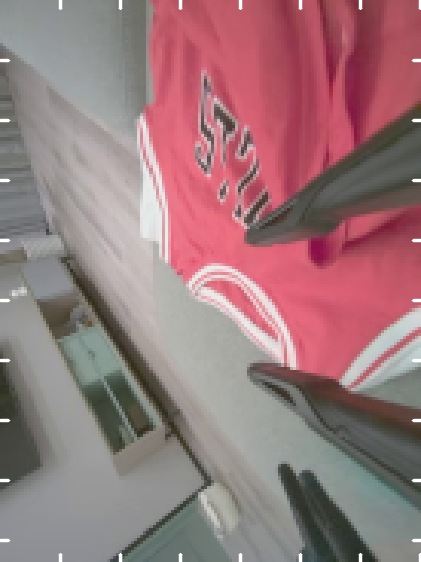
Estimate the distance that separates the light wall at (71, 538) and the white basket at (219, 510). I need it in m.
The Euclidean distance from the light wall at (71, 538) to the white basket at (219, 510) measures 0.90 metres.
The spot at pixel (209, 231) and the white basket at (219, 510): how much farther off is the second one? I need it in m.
Behind the spot at pixel (209, 231), at a greater camera distance, sits the white basket at (219, 510), by 1.34 metres.
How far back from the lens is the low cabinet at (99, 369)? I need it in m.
The distance between the camera and the low cabinet at (99, 369) comes out to 2.06 metres.
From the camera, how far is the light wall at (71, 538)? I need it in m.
As far as I can tell, the light wall at (71, 538) is 1.59 metres from the camera.
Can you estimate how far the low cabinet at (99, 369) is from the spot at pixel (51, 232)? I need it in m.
Taking depth into account, the spot at pixel (51, 232) and the low cabinet at (99, 369) are 2.16 metres apart.
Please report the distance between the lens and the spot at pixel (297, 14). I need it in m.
In this image, the depth of the spot at pixel (297, 14) is roughly 0.15 metres.
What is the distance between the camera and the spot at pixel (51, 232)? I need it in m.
In camera coordinates, the spot at pixel (51, 232) has a depth of 3.54 metres.
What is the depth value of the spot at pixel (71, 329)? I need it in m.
Seen from the camera, the spot at pixel (71, 329) lies at a depth of 2.57 metres.
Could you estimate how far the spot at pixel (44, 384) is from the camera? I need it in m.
Looking through the camera, the spot at pixel (44, 384) is about 2.25 metres away.
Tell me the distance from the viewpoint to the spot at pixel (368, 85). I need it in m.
Measured from the camera, the spot at pixel (368, 85) is 0.13 metres away.
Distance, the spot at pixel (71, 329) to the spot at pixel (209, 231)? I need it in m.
The spot at pixel (71, 329) and the spot at pixel (209, 231) sit about 2.65 metres from each other.
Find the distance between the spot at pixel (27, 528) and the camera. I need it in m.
The estimated depth of the spot at pixel (27, 528) from the camera is 1.59 metres.
